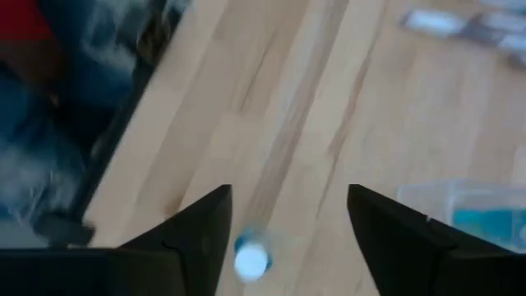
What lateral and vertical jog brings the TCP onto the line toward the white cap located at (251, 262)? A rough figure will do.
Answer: Roughly 2 centimeters to the left and 8 centimeters down.
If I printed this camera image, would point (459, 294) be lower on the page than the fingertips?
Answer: Yes.
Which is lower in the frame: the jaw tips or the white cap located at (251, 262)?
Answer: The white cap located at (251, 262) is lower in the frame.
